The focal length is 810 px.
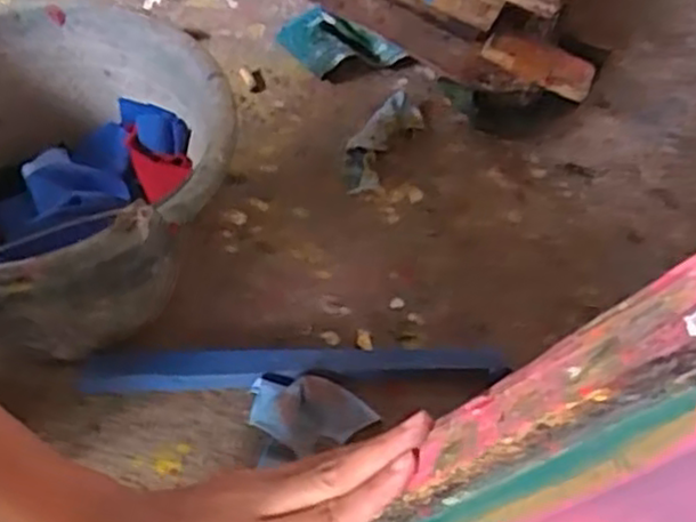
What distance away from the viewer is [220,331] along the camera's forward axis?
58.8cm

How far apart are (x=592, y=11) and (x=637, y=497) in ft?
2.301

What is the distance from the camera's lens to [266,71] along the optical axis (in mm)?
762

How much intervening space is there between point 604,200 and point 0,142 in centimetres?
48.2

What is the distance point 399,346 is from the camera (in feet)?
1.932

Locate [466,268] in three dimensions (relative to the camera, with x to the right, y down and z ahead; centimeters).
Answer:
(8.7, 0.7, 63.7)

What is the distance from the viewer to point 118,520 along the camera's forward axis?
34.6 centimetres

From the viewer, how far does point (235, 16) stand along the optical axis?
32.15 inches

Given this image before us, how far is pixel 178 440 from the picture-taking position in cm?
52.9

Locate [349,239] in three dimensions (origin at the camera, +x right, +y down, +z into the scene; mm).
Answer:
(-2, -17, 647)

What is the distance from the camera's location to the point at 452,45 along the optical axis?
0.702 metres

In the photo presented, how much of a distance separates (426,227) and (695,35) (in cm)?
38.4

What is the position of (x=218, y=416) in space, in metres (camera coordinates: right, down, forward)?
(-0.090, 0.107, 0.545)

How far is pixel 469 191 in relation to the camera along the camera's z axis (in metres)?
0.692

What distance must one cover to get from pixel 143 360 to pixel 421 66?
1.279ft

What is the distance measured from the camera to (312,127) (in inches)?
28.61

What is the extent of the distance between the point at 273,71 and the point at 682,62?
392 mm
